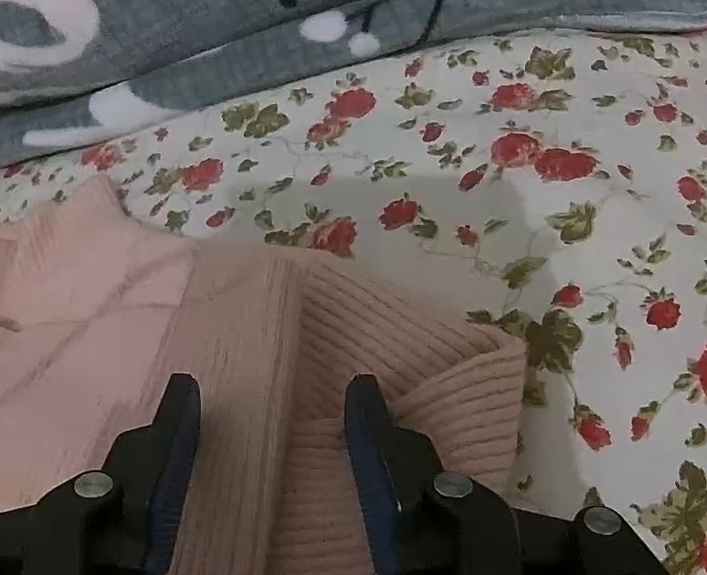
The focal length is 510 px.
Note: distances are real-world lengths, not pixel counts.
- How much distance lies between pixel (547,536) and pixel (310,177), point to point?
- 15.9 cm
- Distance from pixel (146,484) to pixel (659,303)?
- 13.5 cm
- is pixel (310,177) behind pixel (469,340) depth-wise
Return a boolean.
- True
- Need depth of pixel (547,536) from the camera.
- 6.9 cm
